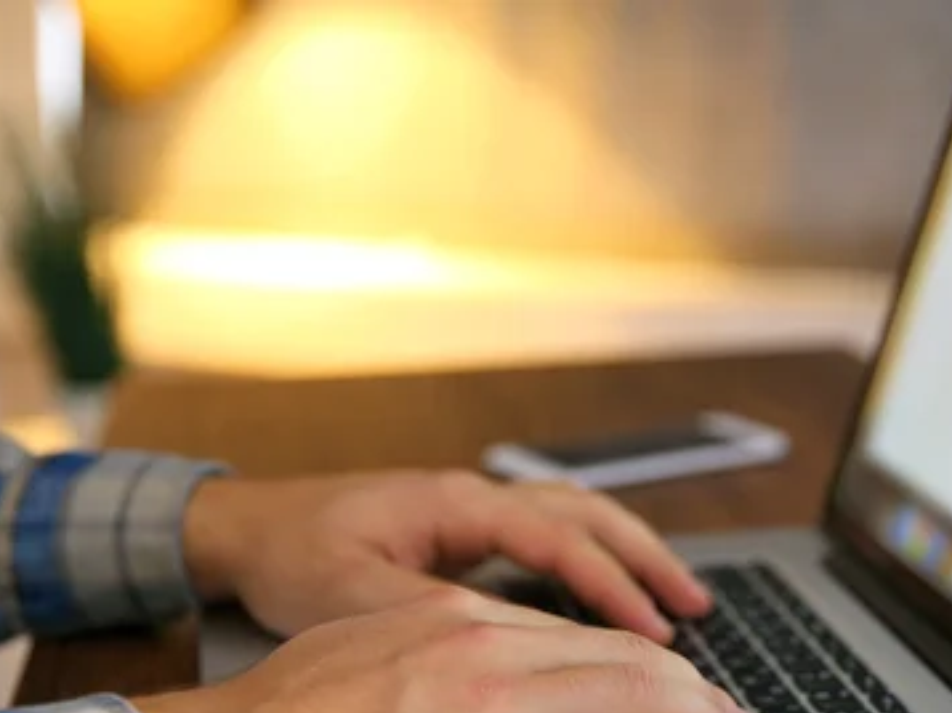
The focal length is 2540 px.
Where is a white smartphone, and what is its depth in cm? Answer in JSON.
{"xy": [644, 453], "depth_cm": 109.2}
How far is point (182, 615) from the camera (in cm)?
89.9
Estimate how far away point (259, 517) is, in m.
0.888
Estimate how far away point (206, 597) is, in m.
0.894
